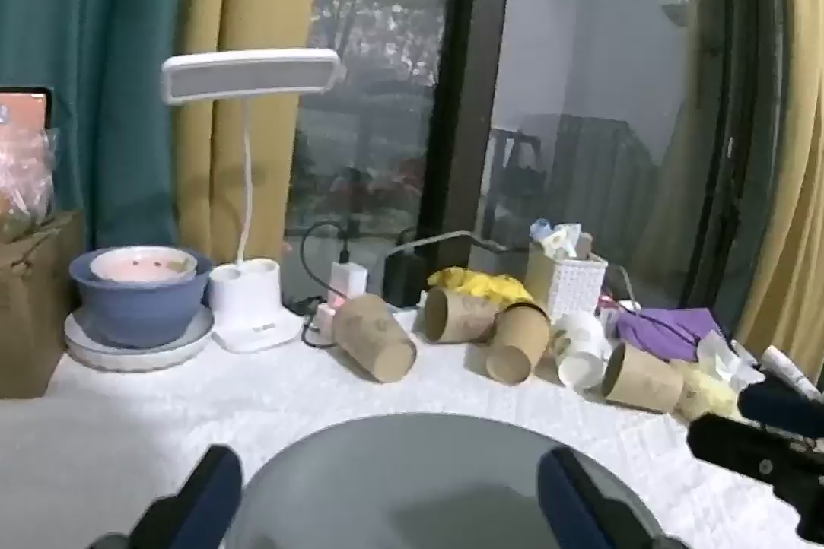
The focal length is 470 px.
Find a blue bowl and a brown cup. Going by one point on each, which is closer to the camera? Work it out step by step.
Blue bowl: at (124, 313), depth ~ 40.5 cm
Brown cup: at (370, 334), depth ~ 47.9 cm
Comparison: 40.5 < 47.9
Closer: blue bowl
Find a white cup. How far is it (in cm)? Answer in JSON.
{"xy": [580, 351], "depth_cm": 49.5}
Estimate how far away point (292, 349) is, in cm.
53.1
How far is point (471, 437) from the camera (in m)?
0.41
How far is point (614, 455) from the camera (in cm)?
39.8
